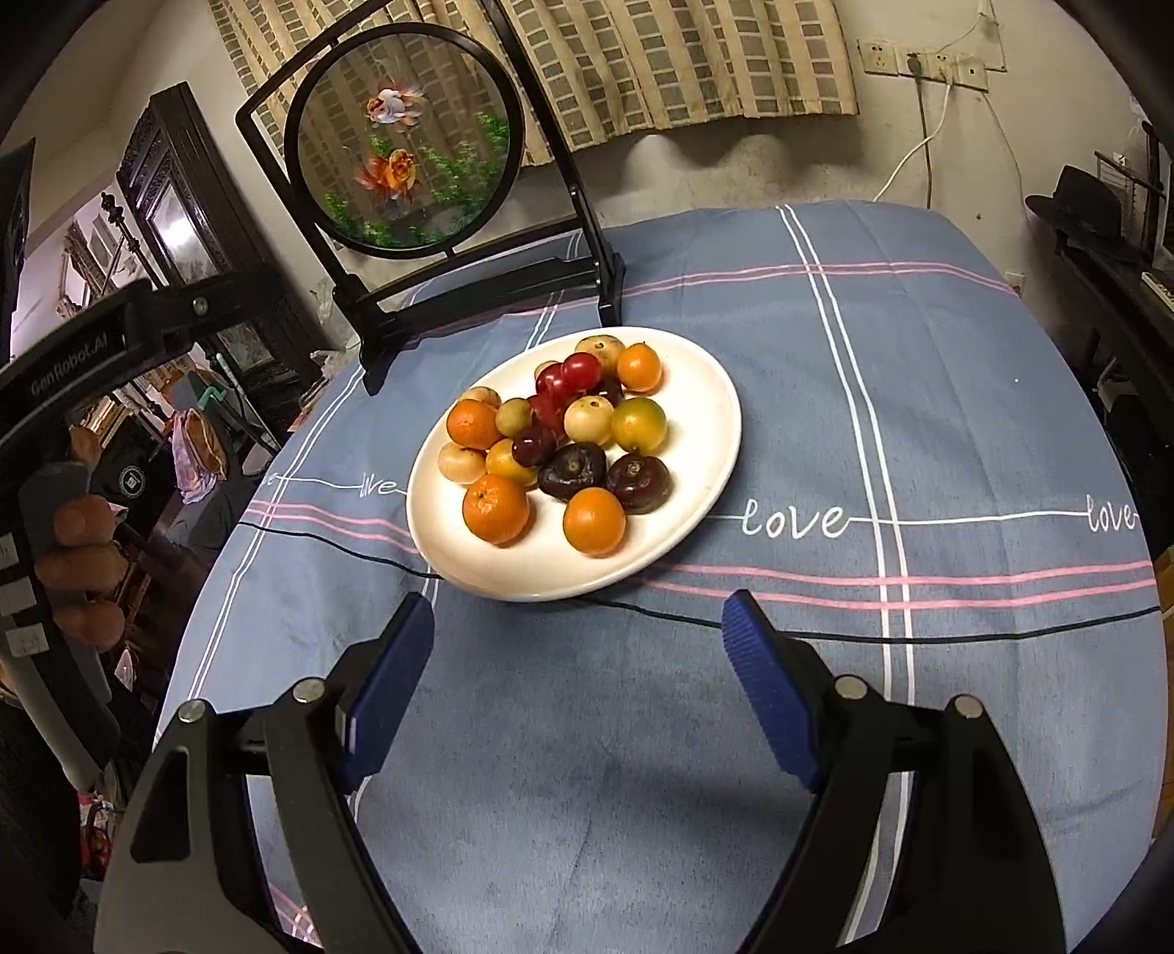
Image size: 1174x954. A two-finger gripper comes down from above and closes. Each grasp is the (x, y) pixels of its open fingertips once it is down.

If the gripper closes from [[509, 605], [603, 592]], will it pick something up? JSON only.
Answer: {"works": false, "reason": "misses"}

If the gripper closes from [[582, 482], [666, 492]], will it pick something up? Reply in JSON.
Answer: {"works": false, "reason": "misses"}

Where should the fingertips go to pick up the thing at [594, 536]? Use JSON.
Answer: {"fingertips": [[553, 568], [640, 492]]}

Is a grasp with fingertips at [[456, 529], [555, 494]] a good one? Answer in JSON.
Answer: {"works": true}

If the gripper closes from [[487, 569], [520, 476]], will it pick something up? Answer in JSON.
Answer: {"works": false, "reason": "blocked"}

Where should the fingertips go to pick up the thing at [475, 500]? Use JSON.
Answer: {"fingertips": [[453, 527], [561, 503]]}

